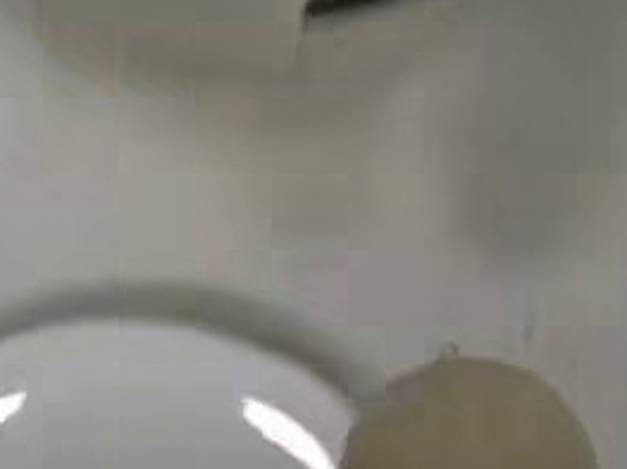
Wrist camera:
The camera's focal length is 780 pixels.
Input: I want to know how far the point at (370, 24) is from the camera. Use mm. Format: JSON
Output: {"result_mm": 474}
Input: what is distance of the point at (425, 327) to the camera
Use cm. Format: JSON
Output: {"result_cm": 43.4}
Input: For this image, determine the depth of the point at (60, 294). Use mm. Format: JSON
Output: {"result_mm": 419}
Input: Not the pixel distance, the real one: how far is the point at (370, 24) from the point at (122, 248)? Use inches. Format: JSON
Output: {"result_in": 7.6}
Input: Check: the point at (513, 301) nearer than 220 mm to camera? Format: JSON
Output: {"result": false}
